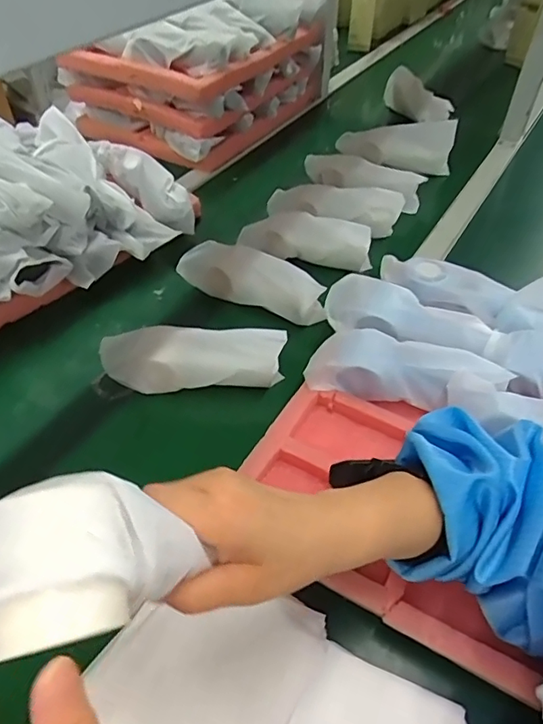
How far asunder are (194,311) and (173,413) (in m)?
0.17

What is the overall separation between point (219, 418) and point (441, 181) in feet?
2.19

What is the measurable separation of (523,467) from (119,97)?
0.92 m

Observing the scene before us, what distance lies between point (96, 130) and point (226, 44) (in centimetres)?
34.0

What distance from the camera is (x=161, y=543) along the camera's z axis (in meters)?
0.24

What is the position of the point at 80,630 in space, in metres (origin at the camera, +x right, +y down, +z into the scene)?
(-0.068, 0.096, 0.180)

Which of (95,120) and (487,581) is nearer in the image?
(487,581)

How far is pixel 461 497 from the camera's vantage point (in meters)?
0.34

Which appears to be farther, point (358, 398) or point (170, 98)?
point (170, 98)

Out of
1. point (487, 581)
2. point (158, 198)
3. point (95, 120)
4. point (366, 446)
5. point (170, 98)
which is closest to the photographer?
point (487, 581)

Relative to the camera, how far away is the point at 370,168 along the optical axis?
86.4 cm

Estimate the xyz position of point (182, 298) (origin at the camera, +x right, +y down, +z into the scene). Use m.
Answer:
(-0.123, -0.087, 0.711)

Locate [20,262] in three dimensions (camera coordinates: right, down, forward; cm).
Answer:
(-30.4, -12.1, 61.9)

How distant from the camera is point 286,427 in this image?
51.7 cm

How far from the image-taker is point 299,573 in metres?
0.28

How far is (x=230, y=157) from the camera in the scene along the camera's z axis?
3.225 ft

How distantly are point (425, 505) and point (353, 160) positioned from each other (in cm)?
68.3

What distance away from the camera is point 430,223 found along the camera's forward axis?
3.325 ft

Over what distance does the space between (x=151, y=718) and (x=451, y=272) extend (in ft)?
1.79

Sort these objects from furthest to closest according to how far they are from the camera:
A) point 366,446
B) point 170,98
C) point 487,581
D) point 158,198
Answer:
point 170,98, point 158,198, point 366,446, point 487,581

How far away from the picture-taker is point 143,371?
0.57 m

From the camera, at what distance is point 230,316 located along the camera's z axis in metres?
0.70

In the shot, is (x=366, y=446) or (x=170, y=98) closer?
(x=366, y=446)
